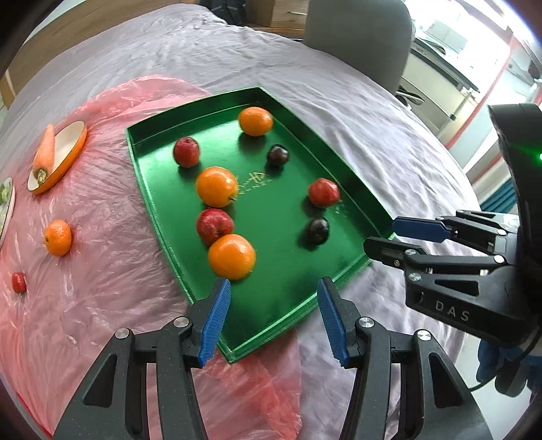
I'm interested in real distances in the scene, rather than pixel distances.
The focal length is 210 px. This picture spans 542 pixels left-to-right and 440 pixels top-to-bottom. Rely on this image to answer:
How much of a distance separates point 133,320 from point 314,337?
0.172 m

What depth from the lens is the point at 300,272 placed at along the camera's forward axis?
19.8cm

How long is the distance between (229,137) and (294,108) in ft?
0.428

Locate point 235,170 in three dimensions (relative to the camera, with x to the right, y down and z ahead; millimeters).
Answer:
(-44, -69, 237)

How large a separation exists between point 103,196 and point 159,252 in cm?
11.7

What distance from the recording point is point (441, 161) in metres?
0.313

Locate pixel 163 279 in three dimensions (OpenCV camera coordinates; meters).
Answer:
(-0.103, 0.048, 0.173)

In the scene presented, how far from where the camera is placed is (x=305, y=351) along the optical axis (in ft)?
0.542

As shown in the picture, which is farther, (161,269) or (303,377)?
(161,269)

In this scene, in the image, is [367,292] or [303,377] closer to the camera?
[303,377]

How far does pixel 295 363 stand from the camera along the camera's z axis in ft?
0.491

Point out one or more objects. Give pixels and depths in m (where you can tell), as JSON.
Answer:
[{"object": "green tray", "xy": [194, 113], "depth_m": 0.259}, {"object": "grey chair", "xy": [355, 34]}, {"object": "carrot", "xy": [44, 152]}, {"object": "orange-rimmed dish", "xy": [72, 146]}, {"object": "small red fruit", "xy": [18, 283]}]

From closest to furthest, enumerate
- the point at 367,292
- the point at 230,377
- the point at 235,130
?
the point at 230,377
the point at 367,292
the point at 235,130

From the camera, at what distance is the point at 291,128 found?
10.92 inches

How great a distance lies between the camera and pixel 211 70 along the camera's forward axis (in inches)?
13.84

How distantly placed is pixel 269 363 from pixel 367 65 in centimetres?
73.5

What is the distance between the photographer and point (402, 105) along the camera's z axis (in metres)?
0.399

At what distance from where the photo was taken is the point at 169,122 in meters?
0.244
